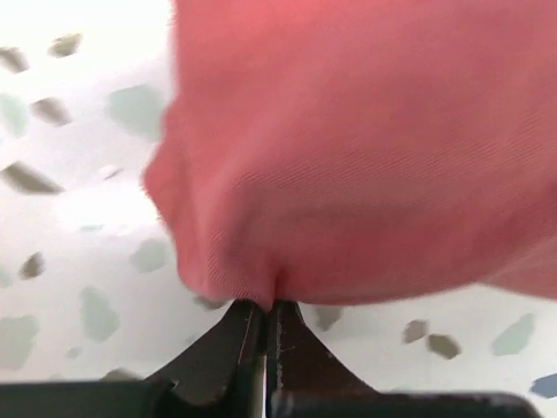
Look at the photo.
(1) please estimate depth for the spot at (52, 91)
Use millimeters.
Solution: 137 millimetres.
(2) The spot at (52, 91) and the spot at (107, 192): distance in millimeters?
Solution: 34 millimetres.
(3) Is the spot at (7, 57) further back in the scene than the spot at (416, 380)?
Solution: No.
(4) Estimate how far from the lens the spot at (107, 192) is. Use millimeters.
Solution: 146 millimetres.
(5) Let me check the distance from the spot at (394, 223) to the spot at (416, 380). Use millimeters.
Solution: 69 millimetres.
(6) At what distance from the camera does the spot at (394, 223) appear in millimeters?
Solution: 134 millimetres.
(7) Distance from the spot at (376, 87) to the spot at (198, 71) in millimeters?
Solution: 51 millimetres.
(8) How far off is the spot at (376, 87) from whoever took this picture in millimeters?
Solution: 121 millimetres.
